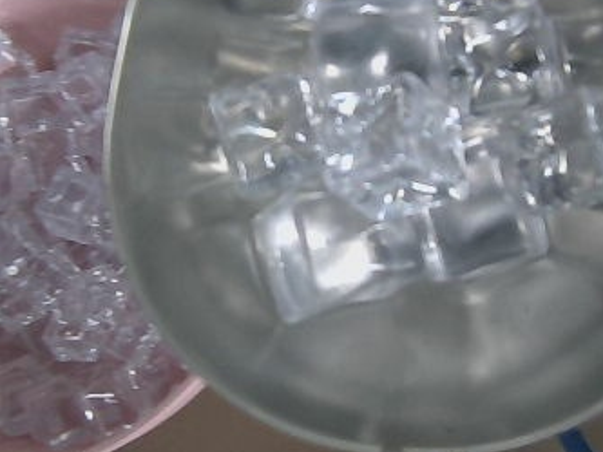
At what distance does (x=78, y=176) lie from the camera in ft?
1.107

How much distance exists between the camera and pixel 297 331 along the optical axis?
14.2 cm

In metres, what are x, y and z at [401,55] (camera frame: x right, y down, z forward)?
(0.018, -0.031, 0.149)

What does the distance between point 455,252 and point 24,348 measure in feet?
0.766

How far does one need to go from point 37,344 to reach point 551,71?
24.5cm

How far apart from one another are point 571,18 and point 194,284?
86 mm

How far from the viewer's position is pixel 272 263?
0.144 m

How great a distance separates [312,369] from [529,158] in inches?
2.10

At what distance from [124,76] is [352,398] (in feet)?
0.221

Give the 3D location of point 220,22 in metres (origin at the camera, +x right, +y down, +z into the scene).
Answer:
(-0.015, -0.037, 0.153)

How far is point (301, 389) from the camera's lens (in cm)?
13.4

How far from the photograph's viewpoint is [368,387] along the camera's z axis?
13.3 centimetres

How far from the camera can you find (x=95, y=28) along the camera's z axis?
13.71 inches

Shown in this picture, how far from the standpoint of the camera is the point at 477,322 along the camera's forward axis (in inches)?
5.50

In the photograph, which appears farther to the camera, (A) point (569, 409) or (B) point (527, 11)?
(B) point (527, 11)

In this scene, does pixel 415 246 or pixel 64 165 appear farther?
pixel 64 165

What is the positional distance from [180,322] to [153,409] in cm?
15.6

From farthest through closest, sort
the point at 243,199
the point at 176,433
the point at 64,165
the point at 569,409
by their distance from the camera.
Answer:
the point at 176,433 > the point at 64,165 > the point at 243,199 > the point at 569,409

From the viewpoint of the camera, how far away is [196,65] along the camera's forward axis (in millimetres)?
151

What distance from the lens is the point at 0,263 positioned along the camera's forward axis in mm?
329

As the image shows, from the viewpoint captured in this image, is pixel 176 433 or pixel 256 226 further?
pixel 176 433

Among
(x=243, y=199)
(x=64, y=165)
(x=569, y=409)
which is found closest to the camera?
(x=569, y=409)

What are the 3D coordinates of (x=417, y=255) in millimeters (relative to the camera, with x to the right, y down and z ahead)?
(20, 5, 144)
